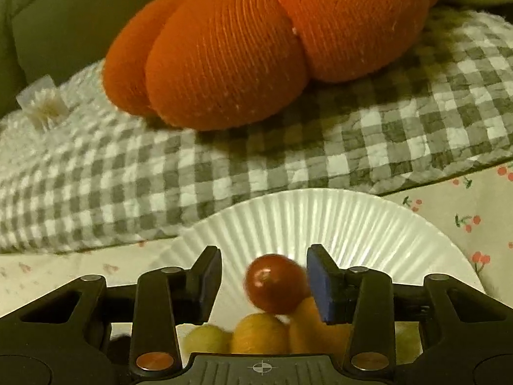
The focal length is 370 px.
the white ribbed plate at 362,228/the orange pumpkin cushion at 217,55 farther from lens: The orange pumpkin cushion.
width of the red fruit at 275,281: 35 mm.
